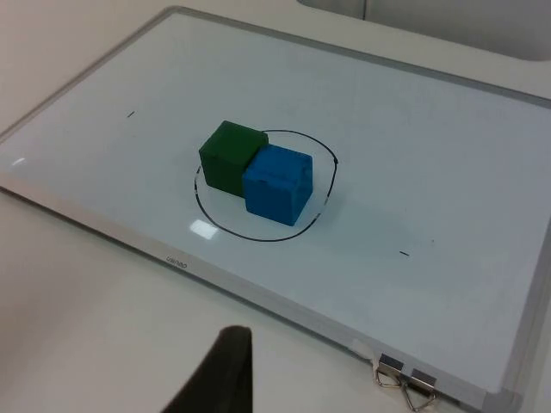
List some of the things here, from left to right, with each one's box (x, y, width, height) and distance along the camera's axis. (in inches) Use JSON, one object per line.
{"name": "whiteboard", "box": [0, 13, 551, 379], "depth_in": 18.6}
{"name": "green cube", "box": [199, 120, 70, 77], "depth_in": 19.2}
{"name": "blue cube", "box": [243, 145, 70, 81], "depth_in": 18.1}
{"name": "metal binder clip", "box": [374, 354, 30, 35], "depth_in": 15.6}
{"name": "metal binder clip", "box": [402, 369, 34, 43], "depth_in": 15.2}

